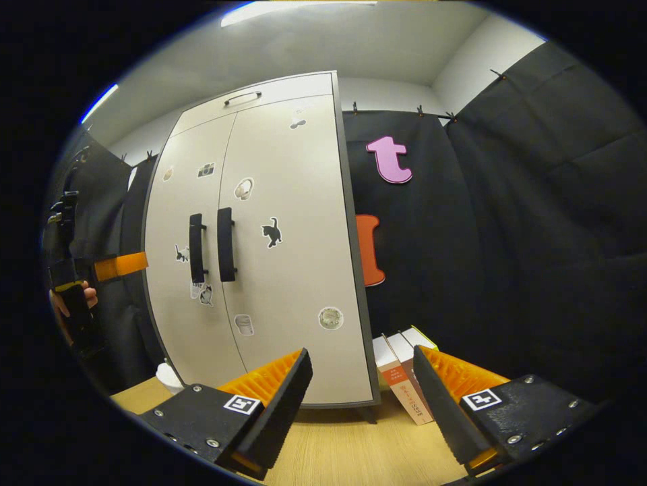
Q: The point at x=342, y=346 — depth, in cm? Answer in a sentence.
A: In this image, the depth of the point at x=342, y=346 is roughly 36.7 cm.
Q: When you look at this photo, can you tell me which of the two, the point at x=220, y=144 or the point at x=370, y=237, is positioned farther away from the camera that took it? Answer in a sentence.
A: In terms of distance to the camera, between the point at x=220, y=144 and the point at x=370, y=237 the larger belongs to the point at x=370, y=237.
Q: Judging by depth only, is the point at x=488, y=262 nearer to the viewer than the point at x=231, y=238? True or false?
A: False.
